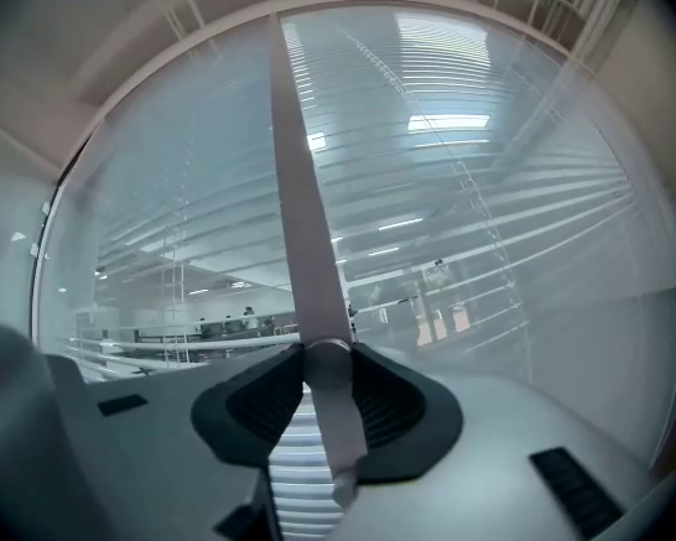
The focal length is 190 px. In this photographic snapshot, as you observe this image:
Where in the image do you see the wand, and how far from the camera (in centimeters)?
(300, 214), 13.8 centimeters

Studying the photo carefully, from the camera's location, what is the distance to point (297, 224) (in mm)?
137

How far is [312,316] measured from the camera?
0.123 m

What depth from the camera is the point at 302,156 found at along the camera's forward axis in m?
0.149

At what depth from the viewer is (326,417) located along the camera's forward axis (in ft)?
0.379

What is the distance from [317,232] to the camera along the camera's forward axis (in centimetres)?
13.4

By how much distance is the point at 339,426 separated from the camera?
116 mm

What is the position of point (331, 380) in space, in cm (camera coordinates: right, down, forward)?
(-0.4, 7.0, 11.1)

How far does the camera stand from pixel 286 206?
14.1 cm

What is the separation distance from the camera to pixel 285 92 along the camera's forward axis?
173 mm

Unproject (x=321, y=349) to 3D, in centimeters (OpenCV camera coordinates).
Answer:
(-1.0, 5.0, 11.4)
